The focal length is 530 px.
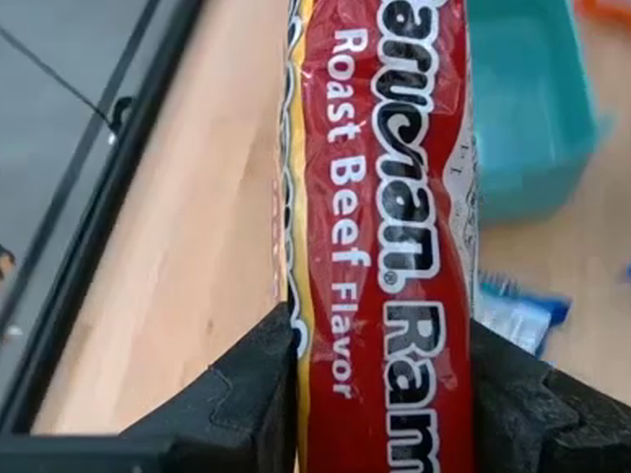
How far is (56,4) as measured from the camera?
2.646 meters

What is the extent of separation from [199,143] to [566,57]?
305 millimetres

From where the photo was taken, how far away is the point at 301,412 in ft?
0.246

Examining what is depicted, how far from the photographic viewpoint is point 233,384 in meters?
0.070

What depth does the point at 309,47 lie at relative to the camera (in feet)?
0.261

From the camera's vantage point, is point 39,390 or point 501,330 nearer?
point 501,330

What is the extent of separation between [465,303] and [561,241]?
0.284 metres

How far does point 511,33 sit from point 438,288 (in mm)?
407

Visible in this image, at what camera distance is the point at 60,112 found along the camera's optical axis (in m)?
2.181

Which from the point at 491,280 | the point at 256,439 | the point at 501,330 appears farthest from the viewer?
the point at 491,280

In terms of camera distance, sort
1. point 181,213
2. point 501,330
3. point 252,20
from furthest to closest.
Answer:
point 252,20
point 181,213
point 501,330

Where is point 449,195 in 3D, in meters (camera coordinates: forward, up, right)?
(0.077, 0.006, 0.020)

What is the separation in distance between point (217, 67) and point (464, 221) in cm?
48.9

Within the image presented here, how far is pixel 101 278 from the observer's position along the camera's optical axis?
43.8cm

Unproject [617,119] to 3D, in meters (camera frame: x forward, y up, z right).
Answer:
(0.355, 0.079, 0.205)

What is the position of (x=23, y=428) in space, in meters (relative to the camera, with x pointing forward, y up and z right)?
(0.381, -0.140, -0.213)

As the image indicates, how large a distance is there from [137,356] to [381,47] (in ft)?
1.186

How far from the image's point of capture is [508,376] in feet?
0.240

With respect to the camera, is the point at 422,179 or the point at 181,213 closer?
the point at 422,179

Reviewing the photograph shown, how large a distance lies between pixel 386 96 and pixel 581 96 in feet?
0.974

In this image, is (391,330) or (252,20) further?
(252,20)

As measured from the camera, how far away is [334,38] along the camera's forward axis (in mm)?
78

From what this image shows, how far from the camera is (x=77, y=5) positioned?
8.428 feet
